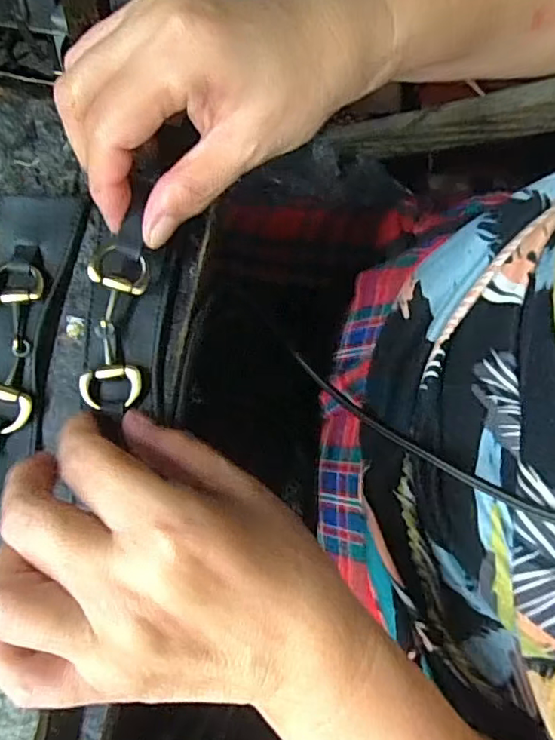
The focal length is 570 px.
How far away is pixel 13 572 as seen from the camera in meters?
0.17

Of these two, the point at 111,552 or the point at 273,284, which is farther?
the point at 273,284

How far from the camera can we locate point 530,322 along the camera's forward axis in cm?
25.6

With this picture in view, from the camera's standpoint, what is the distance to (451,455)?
0.908 ft

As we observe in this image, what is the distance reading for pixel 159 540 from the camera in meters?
0.17

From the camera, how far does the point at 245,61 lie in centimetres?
19.6

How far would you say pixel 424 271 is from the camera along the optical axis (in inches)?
12.68

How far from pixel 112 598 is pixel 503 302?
0.21 meters

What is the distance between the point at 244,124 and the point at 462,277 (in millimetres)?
151

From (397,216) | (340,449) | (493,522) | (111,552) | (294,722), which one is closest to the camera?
(111,552)

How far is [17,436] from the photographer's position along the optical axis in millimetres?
228

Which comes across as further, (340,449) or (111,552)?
(340,449)

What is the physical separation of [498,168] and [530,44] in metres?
0.89

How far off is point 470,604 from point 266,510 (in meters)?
0.12

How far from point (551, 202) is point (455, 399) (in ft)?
0.40

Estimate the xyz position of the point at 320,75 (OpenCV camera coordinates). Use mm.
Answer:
(15, -107, 212)

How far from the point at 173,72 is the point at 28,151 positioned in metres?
0.10

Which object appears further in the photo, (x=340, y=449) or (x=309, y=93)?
(x=340, y=449)

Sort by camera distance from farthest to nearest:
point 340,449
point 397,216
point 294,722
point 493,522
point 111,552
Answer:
point 397,216, point 340,449, point 493,522, point 294,722, point 111,552

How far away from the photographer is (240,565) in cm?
18.2

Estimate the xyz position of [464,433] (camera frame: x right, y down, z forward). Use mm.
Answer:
(83, 29, 270)

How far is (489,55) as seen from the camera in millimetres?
276

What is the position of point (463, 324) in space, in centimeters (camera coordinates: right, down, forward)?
(8.9, -2.2, 29.2)
